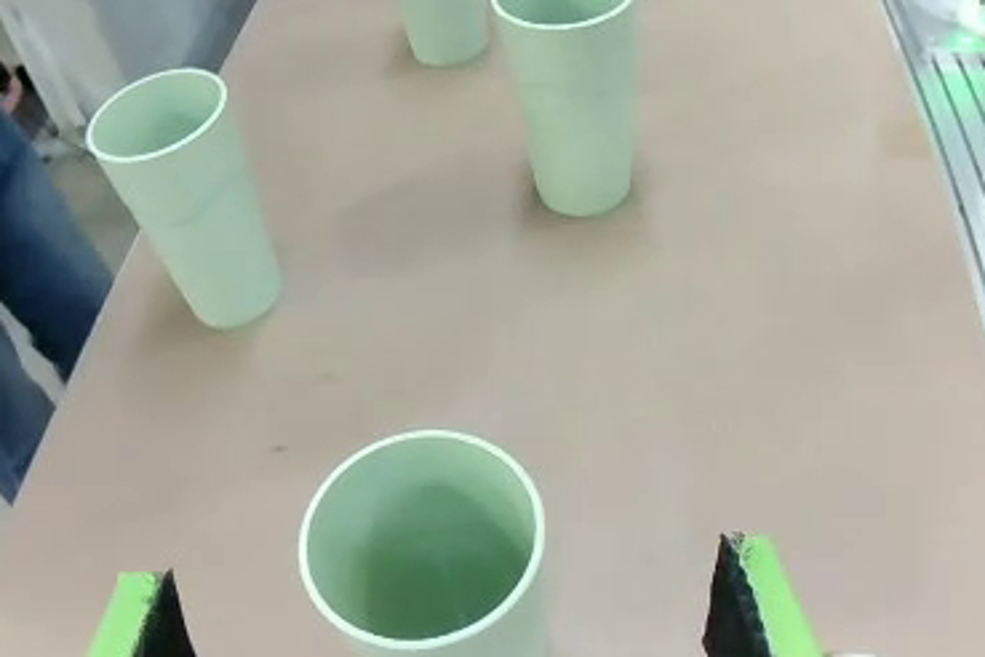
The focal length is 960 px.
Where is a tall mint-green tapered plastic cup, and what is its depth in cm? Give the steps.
Location: (169, 110)
Edge pixels: (145, 77), (220, 328)
Size in the image = √((220 - 145)² + (328 - 77)²) = 262 px
Actual size ≈ 17.6 cm
Depth = focal length · actual size / size in the image = 960 · 17.6 / 262 = 64.5 cm
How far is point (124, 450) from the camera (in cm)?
60.3
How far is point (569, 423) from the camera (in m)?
0.547
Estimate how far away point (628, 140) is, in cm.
61.7
